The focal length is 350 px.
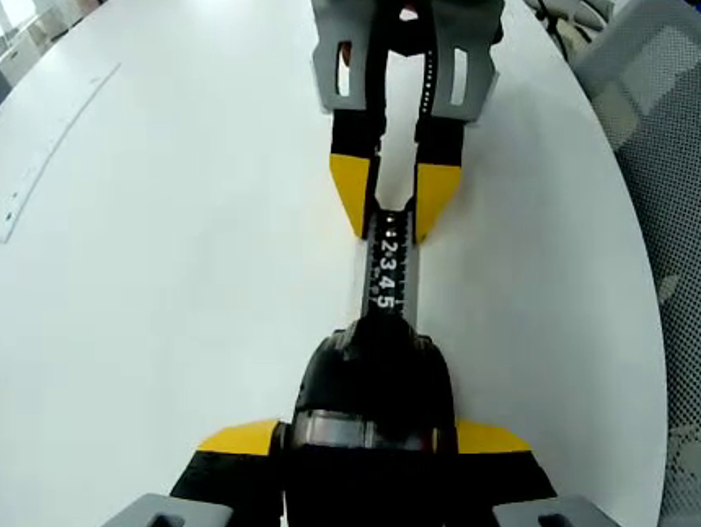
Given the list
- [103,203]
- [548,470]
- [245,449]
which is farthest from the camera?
[103,203]

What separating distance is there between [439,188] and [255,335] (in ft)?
0.417

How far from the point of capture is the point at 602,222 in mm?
194

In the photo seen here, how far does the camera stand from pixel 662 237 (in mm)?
190

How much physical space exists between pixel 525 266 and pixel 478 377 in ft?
0.241

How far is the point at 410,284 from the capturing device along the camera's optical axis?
0.601 ft

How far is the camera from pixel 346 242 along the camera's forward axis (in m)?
0.205

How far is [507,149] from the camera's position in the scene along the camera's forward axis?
0.226m

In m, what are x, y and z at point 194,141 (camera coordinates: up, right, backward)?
(0.100, -0.130, -0.253)

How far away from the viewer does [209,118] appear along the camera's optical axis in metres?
0.263

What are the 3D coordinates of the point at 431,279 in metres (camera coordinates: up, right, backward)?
(-0.009, 0.045, -0.191)

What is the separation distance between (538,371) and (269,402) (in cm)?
14.8

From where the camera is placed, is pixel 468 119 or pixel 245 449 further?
pixel 468 119

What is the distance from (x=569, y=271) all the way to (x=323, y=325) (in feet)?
0.505

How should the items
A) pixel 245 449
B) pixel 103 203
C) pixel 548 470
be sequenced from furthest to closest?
pixel 103 203 > pixel 548 470 > pixel 245 449

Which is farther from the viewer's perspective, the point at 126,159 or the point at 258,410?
the point at 126,159

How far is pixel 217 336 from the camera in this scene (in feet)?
0.615

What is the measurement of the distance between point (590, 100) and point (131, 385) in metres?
0.473

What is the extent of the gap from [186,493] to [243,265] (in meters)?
0.154

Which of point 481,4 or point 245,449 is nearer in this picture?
point 245,449

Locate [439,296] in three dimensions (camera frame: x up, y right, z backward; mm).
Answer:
(-18, 49, -187)

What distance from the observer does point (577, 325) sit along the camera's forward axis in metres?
0.170

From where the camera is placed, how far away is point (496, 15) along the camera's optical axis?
0.371 feet
